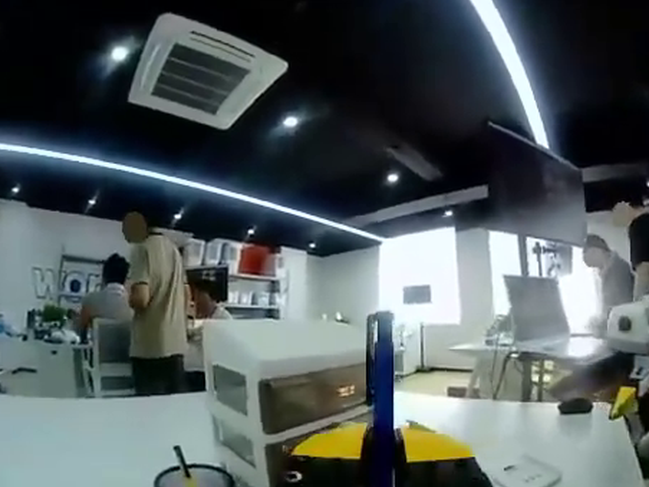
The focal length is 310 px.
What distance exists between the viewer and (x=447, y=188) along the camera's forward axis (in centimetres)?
406.7

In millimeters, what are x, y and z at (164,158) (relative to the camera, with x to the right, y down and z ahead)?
(-1993, -1070, 3263)

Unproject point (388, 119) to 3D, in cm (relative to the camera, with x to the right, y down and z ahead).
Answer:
(59.0, -125.9, 284.0)

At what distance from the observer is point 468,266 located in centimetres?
460.2

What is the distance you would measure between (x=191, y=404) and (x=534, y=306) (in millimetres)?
1108

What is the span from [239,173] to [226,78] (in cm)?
218.9

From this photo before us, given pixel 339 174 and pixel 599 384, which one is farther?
pixel 339 174

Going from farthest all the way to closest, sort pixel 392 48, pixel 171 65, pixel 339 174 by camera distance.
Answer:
pixel 339 174 > pixel 392 48 > pixel 171 65

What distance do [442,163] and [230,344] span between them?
3767 mm

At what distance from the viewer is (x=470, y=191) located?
12.624 ft

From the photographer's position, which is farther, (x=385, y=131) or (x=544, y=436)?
(x=385, y=131)

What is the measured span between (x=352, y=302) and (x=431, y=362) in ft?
6.205

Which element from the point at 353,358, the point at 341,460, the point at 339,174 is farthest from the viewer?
the point at 339,174

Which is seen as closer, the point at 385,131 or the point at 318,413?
the point at 318,413

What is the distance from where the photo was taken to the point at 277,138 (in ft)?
10.442

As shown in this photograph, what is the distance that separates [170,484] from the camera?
20.1 cm

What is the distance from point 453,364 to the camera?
429.1 centimetres

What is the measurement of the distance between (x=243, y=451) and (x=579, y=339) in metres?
1.072

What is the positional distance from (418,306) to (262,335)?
495.8 centimetres

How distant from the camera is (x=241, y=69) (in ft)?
5.392

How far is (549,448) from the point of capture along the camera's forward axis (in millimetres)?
328

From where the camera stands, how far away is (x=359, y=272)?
579.9 centimetres

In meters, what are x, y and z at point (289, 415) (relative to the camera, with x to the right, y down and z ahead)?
(-0.042, 0.170, 0.270)
